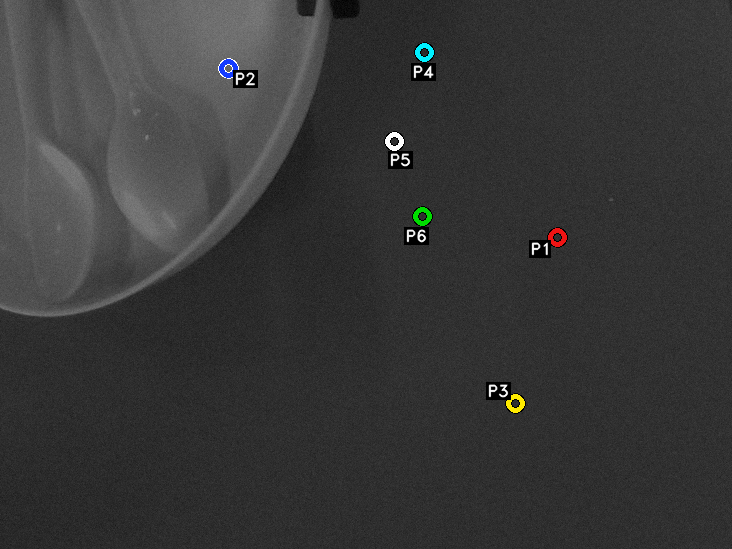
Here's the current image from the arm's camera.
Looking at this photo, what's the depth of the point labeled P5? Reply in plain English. About 20.8 cm.
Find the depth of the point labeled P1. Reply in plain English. That's 19.1 cm.
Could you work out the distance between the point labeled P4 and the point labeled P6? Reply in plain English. Roughly 6.7 cm in a straight line.
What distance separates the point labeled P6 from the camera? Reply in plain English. About 20.2 cm.
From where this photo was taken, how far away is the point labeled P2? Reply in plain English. Looks like 17.6 cm.
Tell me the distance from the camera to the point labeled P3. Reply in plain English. About 18.7 cm.
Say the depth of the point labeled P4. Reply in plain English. 21.1 cm from the camera.
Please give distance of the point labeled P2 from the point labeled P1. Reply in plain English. That's roughly 12.8 cm.
